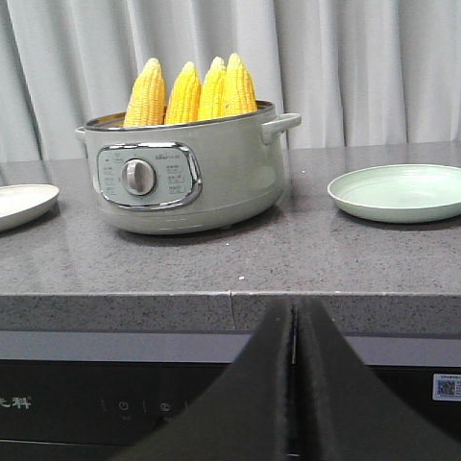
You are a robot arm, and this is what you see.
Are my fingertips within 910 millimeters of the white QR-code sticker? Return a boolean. True
